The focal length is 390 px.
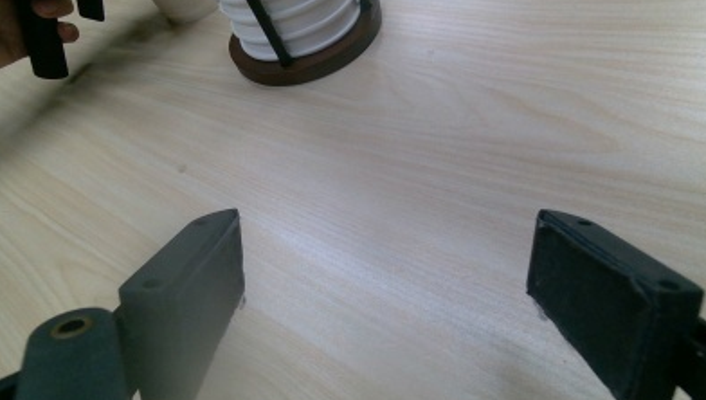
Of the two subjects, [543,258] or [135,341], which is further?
[543,258]

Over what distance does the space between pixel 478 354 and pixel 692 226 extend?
0.090 metres

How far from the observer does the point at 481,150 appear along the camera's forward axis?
0.183 metres

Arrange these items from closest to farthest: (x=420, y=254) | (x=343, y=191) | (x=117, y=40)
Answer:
(x=420, y=254) → (x=343, y=191) → (x=117, y=40)

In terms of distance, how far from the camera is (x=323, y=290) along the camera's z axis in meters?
0.164

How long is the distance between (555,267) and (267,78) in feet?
0.686

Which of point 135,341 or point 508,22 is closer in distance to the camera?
point 135,341

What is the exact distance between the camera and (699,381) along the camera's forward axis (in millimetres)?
62

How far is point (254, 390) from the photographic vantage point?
0.486ft

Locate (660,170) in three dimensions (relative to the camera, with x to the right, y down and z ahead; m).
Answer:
(0.122, -0.012, 0.155)

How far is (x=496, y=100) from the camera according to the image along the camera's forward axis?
0.197 metres

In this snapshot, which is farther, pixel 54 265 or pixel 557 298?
pixel 54 265

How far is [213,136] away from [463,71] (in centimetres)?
15.1

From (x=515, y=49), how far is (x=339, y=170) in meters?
0.117

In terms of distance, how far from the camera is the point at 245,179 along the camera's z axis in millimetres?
212

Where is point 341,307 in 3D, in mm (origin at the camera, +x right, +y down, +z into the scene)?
(-5, 43, 158)

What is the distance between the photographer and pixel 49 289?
0.205 meters

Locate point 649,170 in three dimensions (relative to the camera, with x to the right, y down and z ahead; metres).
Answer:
(0.118, -0.012, 0.156)

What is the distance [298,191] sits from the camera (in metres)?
0.198

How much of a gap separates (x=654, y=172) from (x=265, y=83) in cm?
21.1

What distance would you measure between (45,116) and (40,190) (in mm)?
88

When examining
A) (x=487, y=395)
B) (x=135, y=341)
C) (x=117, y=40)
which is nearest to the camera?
(x=135, y=341)

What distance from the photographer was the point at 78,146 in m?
0.273
